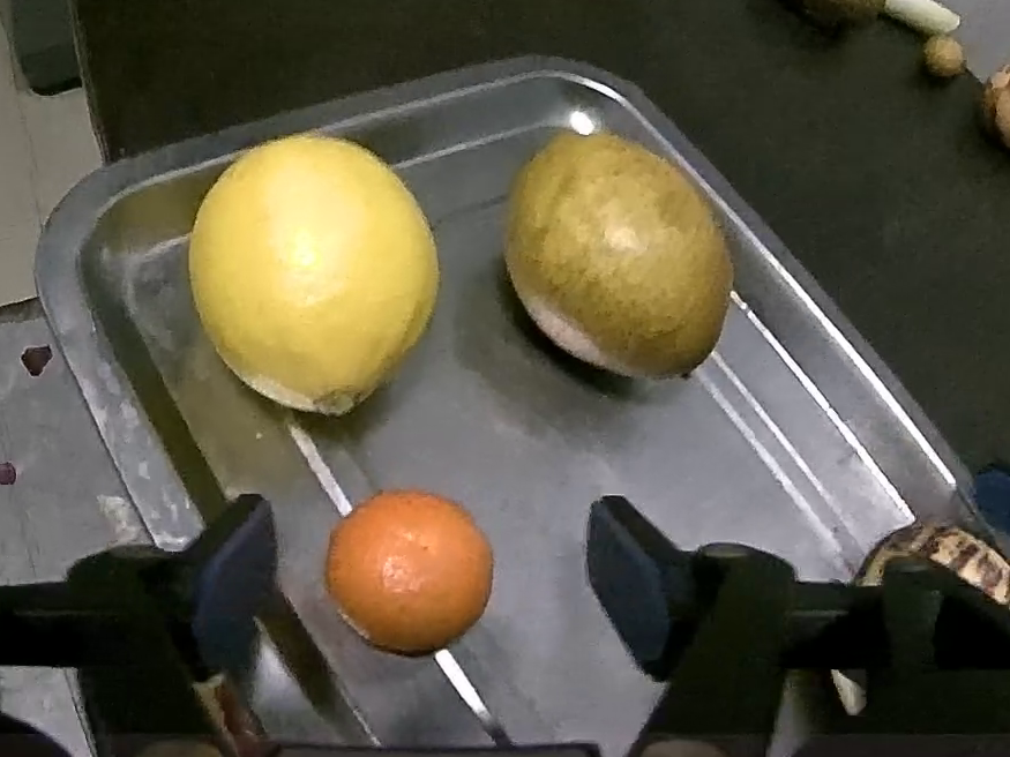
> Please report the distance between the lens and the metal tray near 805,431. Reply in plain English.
24.0 centimetres, roughly.
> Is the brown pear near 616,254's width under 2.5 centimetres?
no
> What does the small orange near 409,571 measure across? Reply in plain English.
Close to 3.3 centimetres.
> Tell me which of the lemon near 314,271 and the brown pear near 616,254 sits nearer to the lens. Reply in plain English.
Pretty sure it's the lemon.
